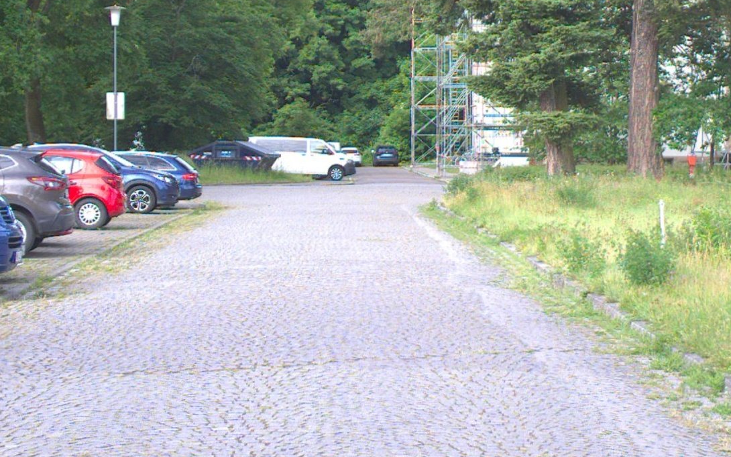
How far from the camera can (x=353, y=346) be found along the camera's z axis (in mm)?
17373

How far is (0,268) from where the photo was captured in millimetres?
23995

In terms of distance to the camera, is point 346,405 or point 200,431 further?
point 346,405

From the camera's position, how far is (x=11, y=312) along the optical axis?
22.7 m

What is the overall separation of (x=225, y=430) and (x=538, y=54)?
176 feet

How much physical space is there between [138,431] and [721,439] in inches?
126

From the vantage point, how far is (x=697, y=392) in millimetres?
14954

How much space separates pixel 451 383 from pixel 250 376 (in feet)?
4.39

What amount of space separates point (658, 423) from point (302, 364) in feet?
11.6

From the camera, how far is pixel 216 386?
48.3 ft

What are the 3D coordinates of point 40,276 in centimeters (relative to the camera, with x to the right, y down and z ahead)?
(-398, 58, 2826)

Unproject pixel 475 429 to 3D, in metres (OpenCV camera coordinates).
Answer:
(0.59, 1.08, 12.48)

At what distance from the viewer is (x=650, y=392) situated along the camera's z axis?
14.9 m

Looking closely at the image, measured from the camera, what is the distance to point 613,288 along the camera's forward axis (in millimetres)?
23557

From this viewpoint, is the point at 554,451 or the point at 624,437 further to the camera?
the point at 624,437

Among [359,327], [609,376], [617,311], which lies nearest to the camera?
[609,376]

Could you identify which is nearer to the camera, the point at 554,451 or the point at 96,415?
the point at 554,451

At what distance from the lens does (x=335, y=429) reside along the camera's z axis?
12289 millimetres

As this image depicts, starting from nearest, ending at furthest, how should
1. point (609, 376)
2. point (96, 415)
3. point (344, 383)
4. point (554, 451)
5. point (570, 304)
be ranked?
point (554, 451) < point (96, 415) < point (344, 383) < point (609, 376) < point (570, 304)

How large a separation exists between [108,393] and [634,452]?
4.10 meters

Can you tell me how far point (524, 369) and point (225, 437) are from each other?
4503 mm

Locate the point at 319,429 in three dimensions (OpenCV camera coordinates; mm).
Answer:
(-243, 1063, 12262)

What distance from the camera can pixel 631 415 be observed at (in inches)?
532
